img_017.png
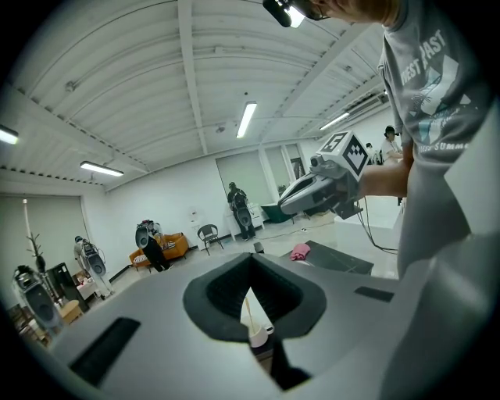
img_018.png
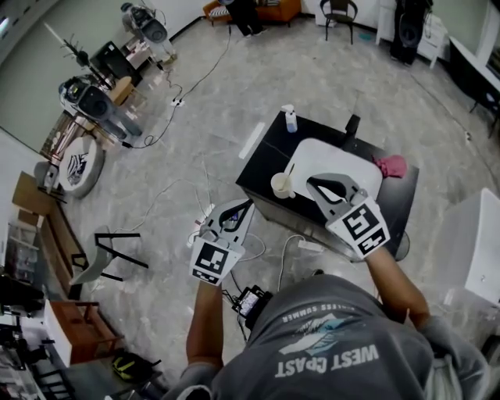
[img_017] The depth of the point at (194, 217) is 312 centimetres.
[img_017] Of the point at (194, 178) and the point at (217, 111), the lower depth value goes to the point at (217, 111).
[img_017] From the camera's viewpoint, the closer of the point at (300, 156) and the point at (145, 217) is the point at (145, 217).
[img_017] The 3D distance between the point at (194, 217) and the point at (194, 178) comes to 118 centimetres.
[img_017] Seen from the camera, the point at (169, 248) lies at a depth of 260 centimetres.
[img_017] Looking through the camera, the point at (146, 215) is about 294 centimetres away.
